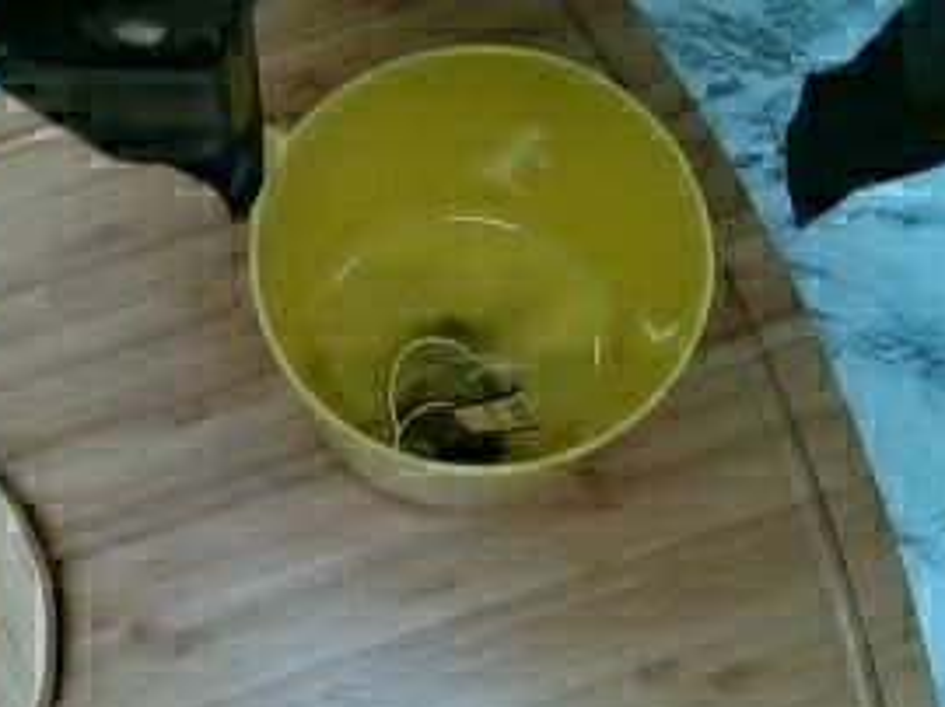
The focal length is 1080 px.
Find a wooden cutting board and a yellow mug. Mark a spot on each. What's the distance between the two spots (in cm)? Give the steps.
Wooden cutting board: at (617, 656), depth ≈ 30.4 cm
Yellow mug: at (484, 201), depth ≈ 31.6 cm
Offset across the image ≈ 13.5 cm
Depth offset = 31.6 - 30.4 = 1.2 cm
Straight-line distance = √(offset across the image² + depth offset²) = √(13.5² + 1.2²) = 13.6 cm
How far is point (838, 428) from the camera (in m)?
0.318
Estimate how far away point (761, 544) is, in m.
0.310
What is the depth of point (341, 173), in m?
0.283
